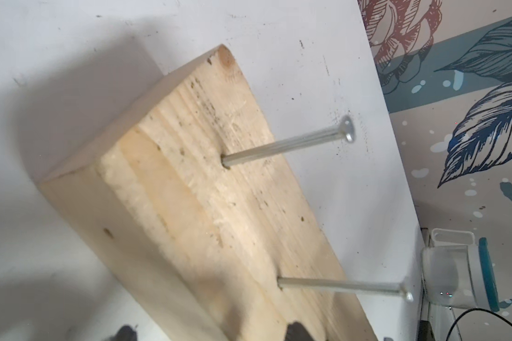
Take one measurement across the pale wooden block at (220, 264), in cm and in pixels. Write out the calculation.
Physical span ≈ 8.3 cm
Endpoints: (154, 320), (303, 195)
Span in the image = sqrt((303 - 154)^2 + (320 - 195)^2) = 194 px
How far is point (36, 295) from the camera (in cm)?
9.7
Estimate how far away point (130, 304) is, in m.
0.12
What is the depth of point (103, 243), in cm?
10.3
